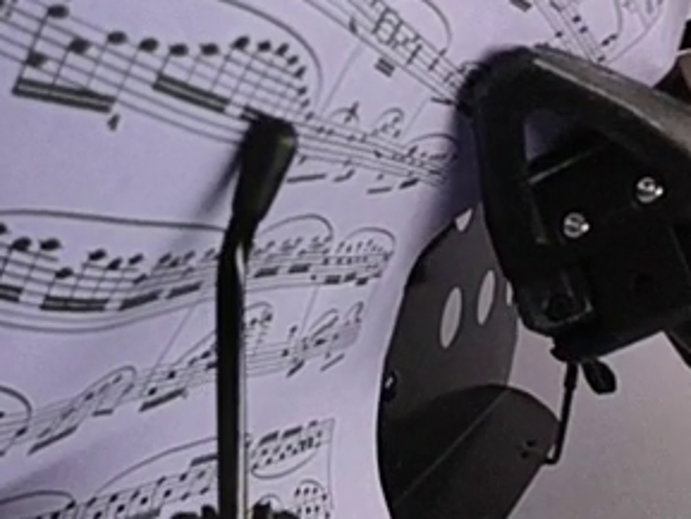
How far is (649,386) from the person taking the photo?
0.756m

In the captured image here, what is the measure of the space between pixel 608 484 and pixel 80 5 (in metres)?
0.805

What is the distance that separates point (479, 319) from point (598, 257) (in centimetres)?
12.5

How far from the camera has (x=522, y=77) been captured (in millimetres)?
161

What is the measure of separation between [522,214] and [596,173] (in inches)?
0.92

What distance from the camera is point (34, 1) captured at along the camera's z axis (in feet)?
0.243

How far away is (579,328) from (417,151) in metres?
0.085

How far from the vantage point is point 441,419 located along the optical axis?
30.3cm

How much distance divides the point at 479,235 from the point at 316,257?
172 millimetres

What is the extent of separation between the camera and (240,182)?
121mm

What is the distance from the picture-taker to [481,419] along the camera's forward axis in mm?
331

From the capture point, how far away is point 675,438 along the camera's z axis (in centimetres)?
75.0

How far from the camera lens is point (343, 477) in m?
0.209

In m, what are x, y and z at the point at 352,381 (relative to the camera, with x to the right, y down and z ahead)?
(0.002, 0.030, 0.201)

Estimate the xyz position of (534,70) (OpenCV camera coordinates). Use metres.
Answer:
(0.039, -0.037, 0.160)

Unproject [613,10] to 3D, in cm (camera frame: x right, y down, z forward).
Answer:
(6.1, -5.4, 17.1)

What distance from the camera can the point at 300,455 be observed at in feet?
0.631
